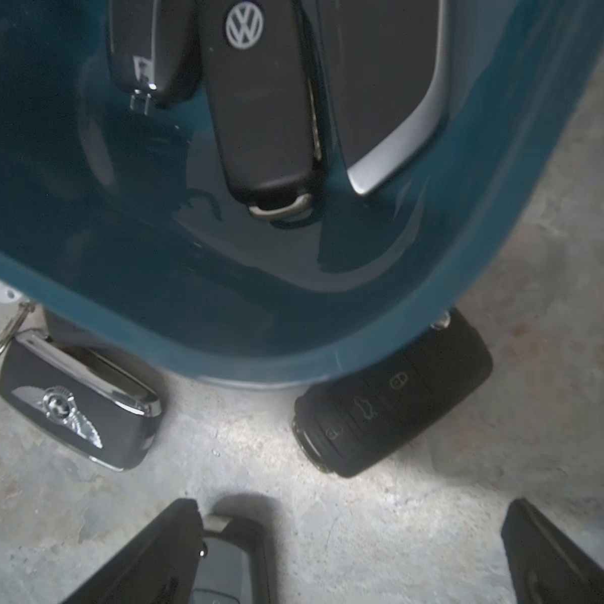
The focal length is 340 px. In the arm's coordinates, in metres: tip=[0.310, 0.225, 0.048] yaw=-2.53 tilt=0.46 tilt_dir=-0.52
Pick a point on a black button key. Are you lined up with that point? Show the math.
Black button key: at (394, 397)
Where the gripper would land: (363, 475)
Error right in the image ≈ 0.010 m
Error up in the image ≈ 0.027 m
Image right, in the arm's axes = (cos(yaw), sin(yaw)) = (cos(-2.53), sin(-2.53)) = (-0.819, -0.574)
Image up, in the arm's axes = (-sin(yaw), cos(yaw)) = (0.574, -0.819)
Move = error right × image right + error up × image up = 0.010 × (-0.819, -0.574) + 0.027 × (0.574, -0.819) = (0.007, -0.028) m
Target = tip + move = (0.310, 0.225) + (0.007, -0.028) = (0.317, 0.197) m
Distance to move = √(0.007² + (-0.028)²) = 0.029 m
Lined up (within 0.02 m)? 0.029 ≥ 0.02, so no
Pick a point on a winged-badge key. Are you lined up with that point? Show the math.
Winged-badge key: at (78, 403)
Where the gripper would land: (363, 475)
Error right in the image ≈ -0.113 m
Error up in the image ≈ 0.016 m
Image right, in the arm's axes = (cos(yaw), sin(yaw)) = (cos(-2.53), sin(-2.53)) = (-0.819, -0.574)
Image up, in the arm's axes = (-sin(yaw), cos(yaw)) = (0.574, -0.819)
Move = error right × image right + error up × image up = -0.113 × (-0.819, -0.574) + 0.016 × (0.574, -0.819) = (0.102, 0.052) m
Target = tip + move = (0.310, 0.225) + (0.102, 0.052) = (0.412, 0.277) m
Distance to move = √(0.102² + 0.052²) = 0.114 m
Lined up (within 0.02 m)? 0.114 ≥ 0.02, so no
